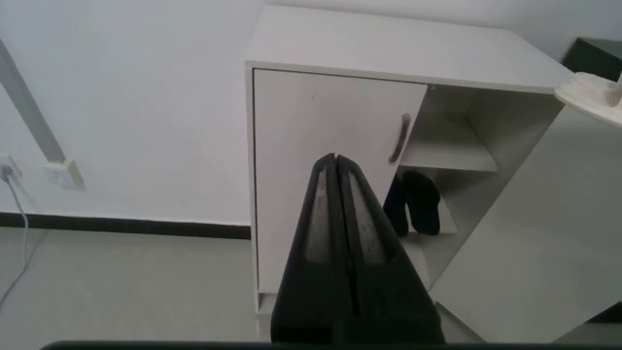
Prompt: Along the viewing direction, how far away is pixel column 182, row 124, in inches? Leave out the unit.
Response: 29.7

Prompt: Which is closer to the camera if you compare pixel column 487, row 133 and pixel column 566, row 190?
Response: pixel column 566, row 190

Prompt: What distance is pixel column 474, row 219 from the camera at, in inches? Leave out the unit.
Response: 26.7

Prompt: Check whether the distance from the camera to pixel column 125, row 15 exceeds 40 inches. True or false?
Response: false

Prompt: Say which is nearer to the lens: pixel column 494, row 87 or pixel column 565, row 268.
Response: pixel column 494, row 87

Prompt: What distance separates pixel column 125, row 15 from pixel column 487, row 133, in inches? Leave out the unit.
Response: 29.4

